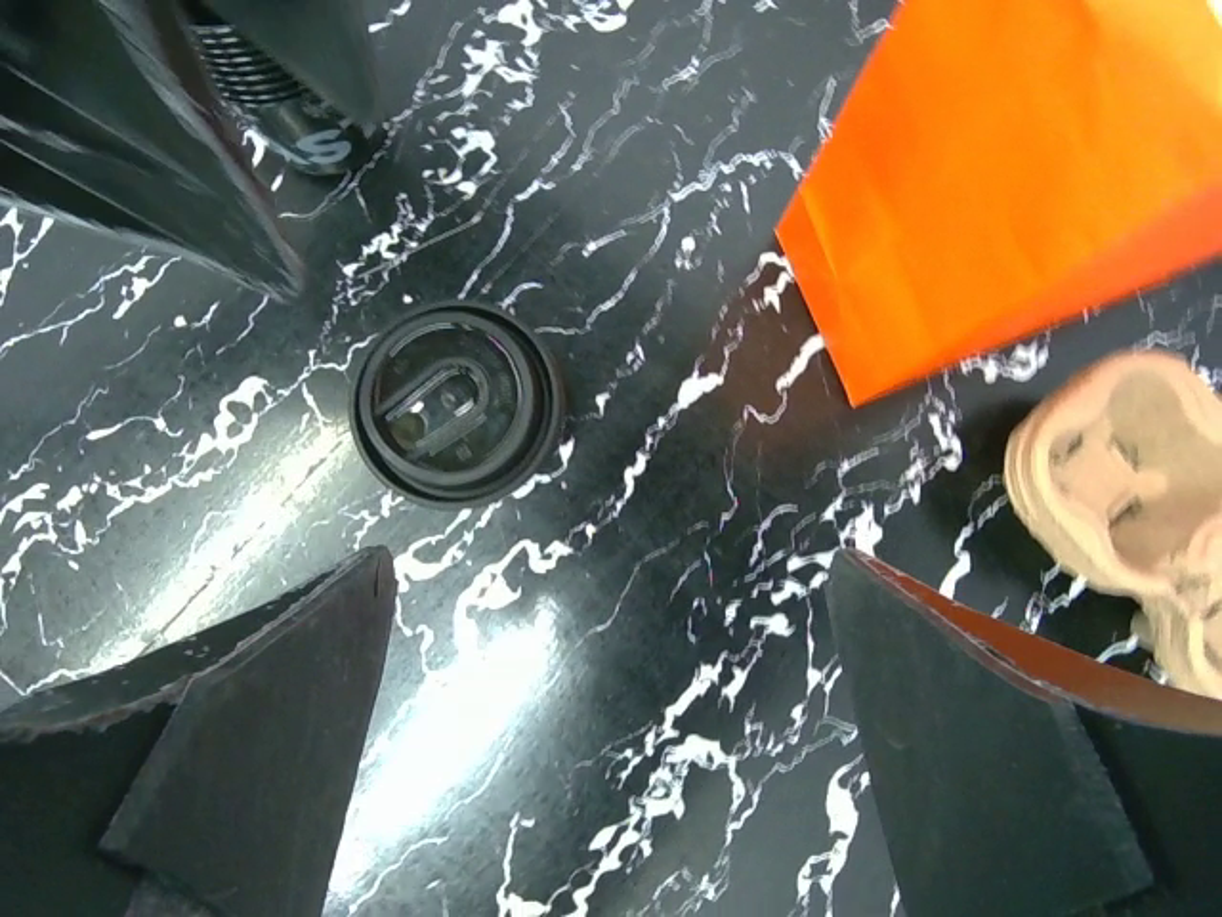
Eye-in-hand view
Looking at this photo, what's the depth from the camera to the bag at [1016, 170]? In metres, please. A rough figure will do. around 0.24 m
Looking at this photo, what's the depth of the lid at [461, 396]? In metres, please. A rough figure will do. around 0.30 m
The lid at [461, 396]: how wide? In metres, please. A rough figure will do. around 0.09 m
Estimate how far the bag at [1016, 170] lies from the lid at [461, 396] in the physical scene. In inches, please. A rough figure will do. around 8 in
